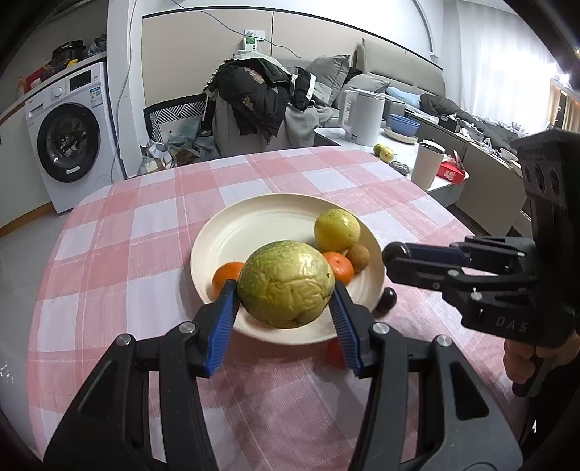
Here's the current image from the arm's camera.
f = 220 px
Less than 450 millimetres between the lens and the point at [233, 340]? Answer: Yes.
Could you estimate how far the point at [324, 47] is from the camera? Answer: 1597 millimetres.
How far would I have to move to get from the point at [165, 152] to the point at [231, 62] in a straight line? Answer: 782 millimetres.
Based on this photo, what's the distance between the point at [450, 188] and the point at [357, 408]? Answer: 1011 millimetres.
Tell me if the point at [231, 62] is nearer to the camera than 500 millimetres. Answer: No.
